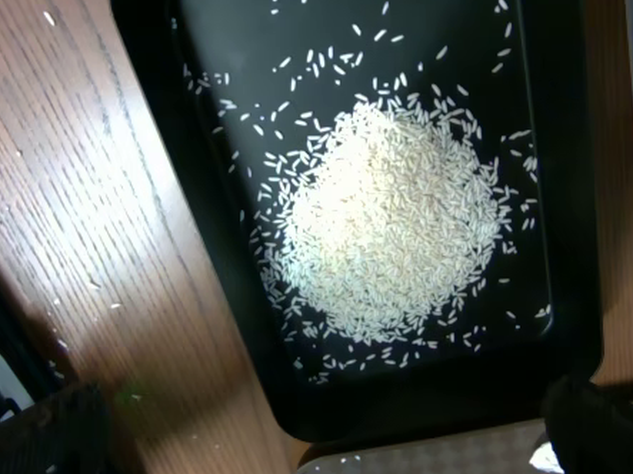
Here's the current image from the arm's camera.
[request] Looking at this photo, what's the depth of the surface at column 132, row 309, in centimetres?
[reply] Its depth is about 29.5cm.
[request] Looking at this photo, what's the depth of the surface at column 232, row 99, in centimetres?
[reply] Its depth is about 24.0cm.
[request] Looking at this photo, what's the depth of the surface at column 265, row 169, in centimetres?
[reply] Its depth is about 25.3cm.
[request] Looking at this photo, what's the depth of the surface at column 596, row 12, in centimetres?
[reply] Its depth is about 22.0cm.
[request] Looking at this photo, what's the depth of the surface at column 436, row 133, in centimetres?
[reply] Its depth is about 24.2cm.
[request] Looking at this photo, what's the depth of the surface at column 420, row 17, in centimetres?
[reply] Its depth is about 22.2cm.
